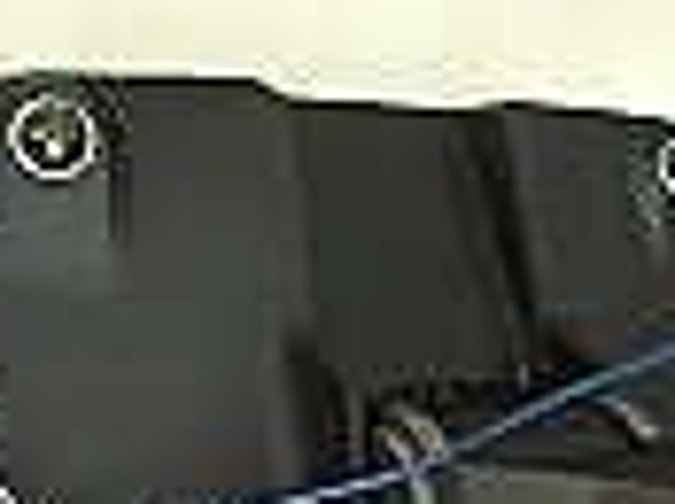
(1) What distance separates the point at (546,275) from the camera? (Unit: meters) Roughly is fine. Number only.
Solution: 0.58
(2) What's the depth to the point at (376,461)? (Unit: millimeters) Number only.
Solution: 413
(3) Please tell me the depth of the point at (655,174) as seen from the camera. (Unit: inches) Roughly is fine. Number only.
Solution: 26
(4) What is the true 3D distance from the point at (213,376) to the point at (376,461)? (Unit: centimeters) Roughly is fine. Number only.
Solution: 11
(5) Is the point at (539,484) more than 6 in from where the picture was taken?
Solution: Yes
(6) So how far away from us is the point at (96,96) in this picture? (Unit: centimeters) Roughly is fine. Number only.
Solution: 45
